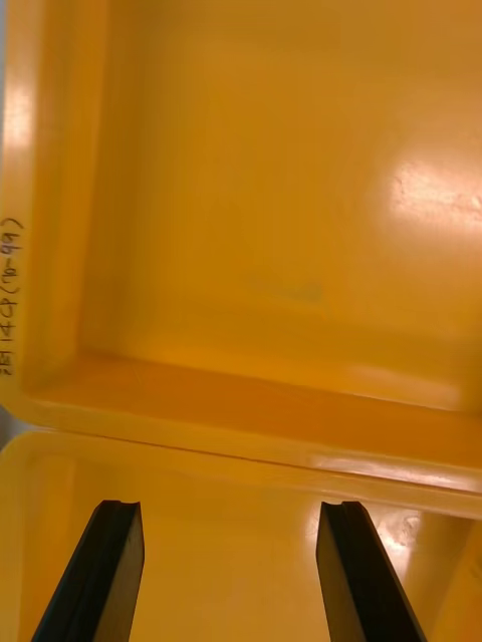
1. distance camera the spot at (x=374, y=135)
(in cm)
23.0 centimeters
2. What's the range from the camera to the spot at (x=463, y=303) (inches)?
10.1 inches
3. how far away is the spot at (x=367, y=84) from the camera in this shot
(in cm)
22.4 centimeters
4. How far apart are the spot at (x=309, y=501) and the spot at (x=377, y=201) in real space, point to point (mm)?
215 millimeters
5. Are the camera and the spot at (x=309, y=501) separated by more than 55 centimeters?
no
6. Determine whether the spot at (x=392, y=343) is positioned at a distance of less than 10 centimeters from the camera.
no
